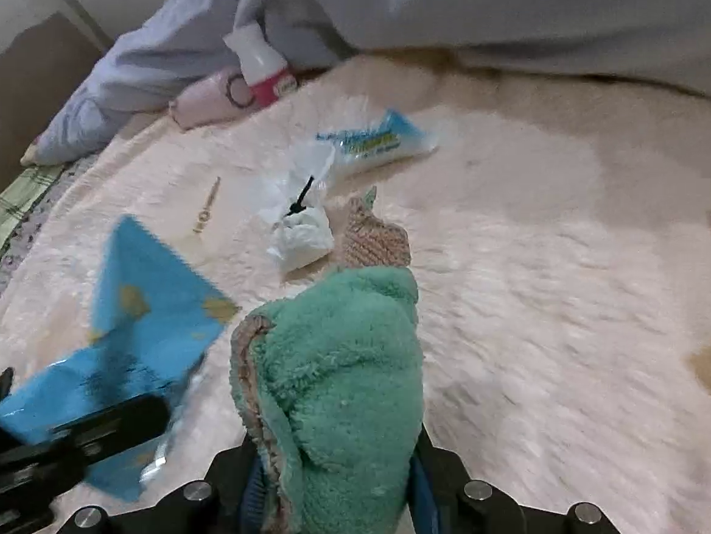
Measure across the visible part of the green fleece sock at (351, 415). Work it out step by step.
Actual size ≈ 4.8 cm
Endpoints: (239, 414), (422, 416)
Size in pixels = √((422 − 239)² + (416 − 414)²) = 183 px
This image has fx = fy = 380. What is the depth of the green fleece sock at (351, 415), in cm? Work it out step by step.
Depth = focal length × actual size / size in pixels = 380 × 4.8 / 183 = 10.0 cm
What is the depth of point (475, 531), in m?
0.07
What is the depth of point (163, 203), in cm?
37.1
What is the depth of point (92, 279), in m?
0.37
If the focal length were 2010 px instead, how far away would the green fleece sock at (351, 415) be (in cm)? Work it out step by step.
Depth = focal length × actual size / size in pixels = 2010 × 4.8 / 183 = 52.7 cm
